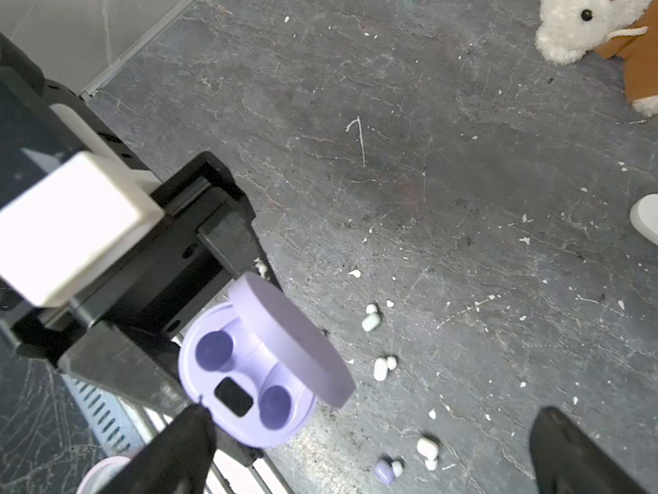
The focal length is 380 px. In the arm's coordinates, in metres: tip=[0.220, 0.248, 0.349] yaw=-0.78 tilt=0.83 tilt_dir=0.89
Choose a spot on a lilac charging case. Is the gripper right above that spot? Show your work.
Lilac charging case: pixel (258, 364)
Going straight down, the gripper lands at: (407, 372)
Offset right in the picture ≈ -0.051 m
Offset up in the picture ≈ 0.013 m
Picture right, in the arm's axes = (cos(yaw), sin(yaw)) = (cos(-0.78), sin(-0.78)) = (0.711, -0.703)
Picture up, in the arm's axes = (-sin(yaw), cos(yaw)) = (0.703, 0.711)
Move = offset right × picture right + offset up × picture up = -0.051 × (0.711, -0.703) + 0.013 × (0.703, 0.711) = (-0.027, 0.045) m
Goal = tip + move = (0.220, 0.248) + (-0.027, 0.045) = (0.193, 0.293) m
Distance to move = √((-0.027)² + 0.045²) = 0.052 m
Lined up (within 0.02 m)? 0.052 ≥ 0.02, so no
